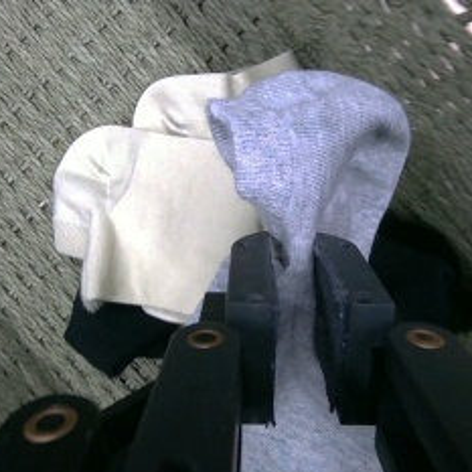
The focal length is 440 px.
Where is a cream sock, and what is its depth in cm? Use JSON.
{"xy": [152, 215], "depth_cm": 19.6}
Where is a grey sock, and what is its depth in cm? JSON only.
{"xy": [310, 134], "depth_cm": 9.2}
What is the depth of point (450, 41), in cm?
13.3
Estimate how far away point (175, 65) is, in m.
0.227
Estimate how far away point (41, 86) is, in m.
0.229
